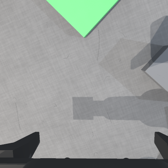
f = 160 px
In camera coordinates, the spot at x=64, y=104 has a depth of 22.7 cm.
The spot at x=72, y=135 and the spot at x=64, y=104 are 4.8 cm apart.
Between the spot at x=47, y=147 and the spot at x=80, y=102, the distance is 8.6 cm.
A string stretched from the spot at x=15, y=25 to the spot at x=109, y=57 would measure 13.0 cm.
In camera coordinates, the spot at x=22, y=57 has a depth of 22.1 cm.
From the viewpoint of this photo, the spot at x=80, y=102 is 22.4 cm away.
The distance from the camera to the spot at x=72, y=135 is 23.4 cm.
